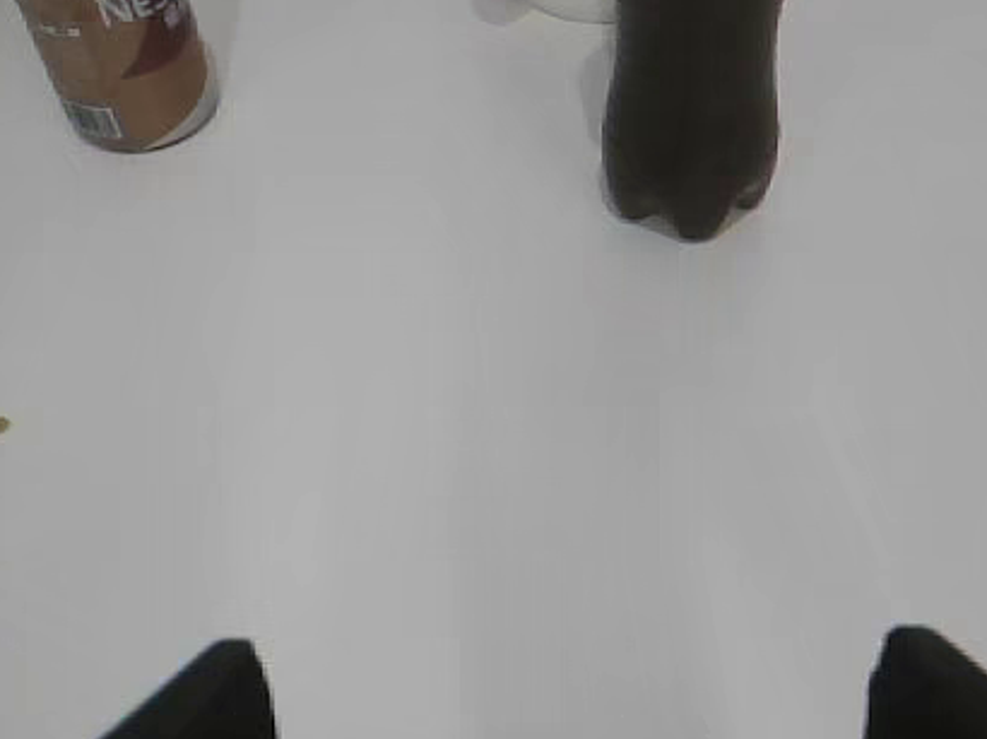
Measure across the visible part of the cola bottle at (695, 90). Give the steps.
Actual span ≈ 5.2 cm
Edges: (612, 87), (775, 93)
Apparent span = √((775 - 612)² + (93 - 87)²) = 163 px
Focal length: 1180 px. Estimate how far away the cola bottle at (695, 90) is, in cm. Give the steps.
Depth = focal length · actual span / apparent span = 1180 · 5.2 / 163 = 37.6 cm
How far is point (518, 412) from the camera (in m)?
0.367
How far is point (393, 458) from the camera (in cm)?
35.7
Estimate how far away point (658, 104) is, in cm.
37.3
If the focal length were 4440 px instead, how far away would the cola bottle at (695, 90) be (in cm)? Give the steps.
Depth = focal length · actual span / apparent span = 4440 · 5.2 / 163 = 141.6 cm
